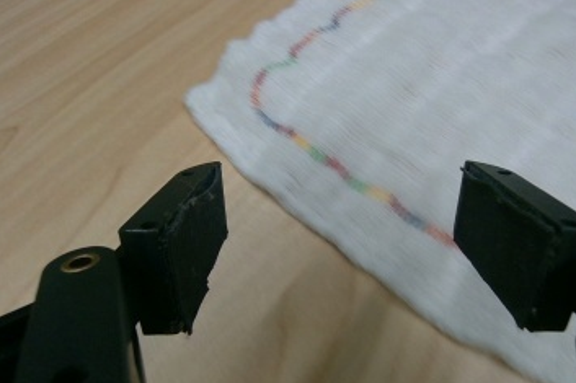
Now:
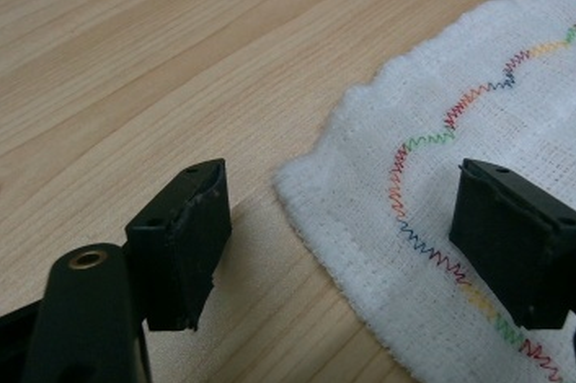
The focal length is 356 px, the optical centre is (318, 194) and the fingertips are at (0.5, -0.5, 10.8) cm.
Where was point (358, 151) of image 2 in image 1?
[234, 76]
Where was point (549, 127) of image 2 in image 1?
[356, 49]
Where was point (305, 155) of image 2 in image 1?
[204, 83]
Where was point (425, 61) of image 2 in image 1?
[282, 21]
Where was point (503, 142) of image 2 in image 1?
[326, 61]
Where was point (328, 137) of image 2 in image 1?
[217, 71]
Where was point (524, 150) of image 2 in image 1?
[339, 63]
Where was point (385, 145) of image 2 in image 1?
[250, 71]
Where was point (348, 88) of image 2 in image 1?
[230, 43]
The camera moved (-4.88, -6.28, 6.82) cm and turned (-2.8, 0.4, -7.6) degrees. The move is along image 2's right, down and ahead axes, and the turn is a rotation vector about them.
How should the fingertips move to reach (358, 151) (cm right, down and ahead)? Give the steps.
Same point in image 1: (234, 76)
Lens distortion: small
Without the rotation = (234, 76) rotated by (2.8, -0.4, 7.6) degrees = (248, 46)
Disparity in x = 248 − 358 = -110 px
Pixels from centre = 248 − 318 = -70 px
Depth = (focal length × move right − pixels from centre × move ahead) ÷ disparity = (356 × (-4.88) − (-70) × 6.82) ÷ (-110) = (-1737.28 − (-477.4)) ÷ (-110) = -1259.88 ÷ (-110) = 11.5 cm
Right of the camera = (x − centre x) × depth ÷ focal length = (358 − 318) × 11.5 ÷ 356 = 1.3 cm
Down from the camera = (y − centre y) × depth ÷ focal length = (151 − 194) × 11.5 ÷ 356 = -1.4 cm
Offset = (right, down, depth) − fingertips = (1.3, -1.4, 11.5) − (0.5, -0.5, 10.8) = (0.8, -0.9, 0.7) cm
If I closed now, would that point be between the fingertips? maybe
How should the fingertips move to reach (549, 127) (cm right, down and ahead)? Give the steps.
Same point in image 1: (356, 49)
Lens distortion: small
Without the rotation = (356, 49) rotated by (2.8, -0.4, 7.6) degrees = (375, 35)
Disparity in x = 375 − 549 = -174 px
Pixels from centre = 375 − 318 = 57 px
Depth = (focal length × move right − pixels from centre × move ahead) ÷ disparity = (356 × (-4.88) − 57 × 6.82) ÷ (-174) = (-1737.28 − 388.74) ÷ (-174) = -2126.02 ÷ (-174) = 12.2 cm
Right of the camera = (x − centre x) × depth ÷ focal length = (549 − 318) × 12.2 ÷ 356 = 7.9 cm
Down from the camera = (y − centre y) × depth ÷ focal length = (127 − 194) × 12.2 ÷ 356 = -2.3 cm
Offset = (right, down, depth) − fingertips = (7.9, -2.3, 12.2) − (0.5, -0.5, 10.8) = (7.4, -1.8, 1.4) cm
If I closed now, would that point be between the fingertips? no
